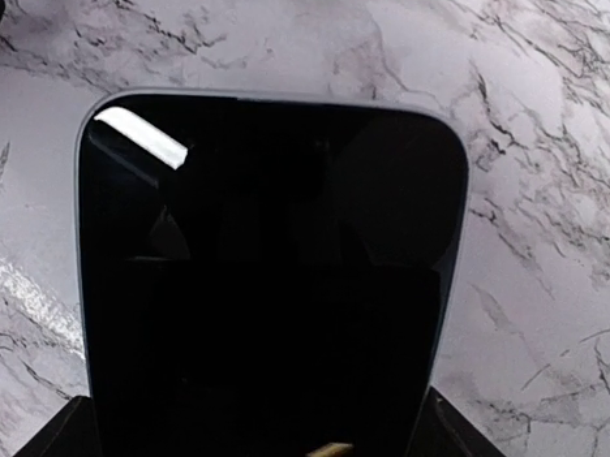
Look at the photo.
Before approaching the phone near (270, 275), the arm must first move 0 cm right and 3 cm up.
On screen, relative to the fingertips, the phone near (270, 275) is higher.
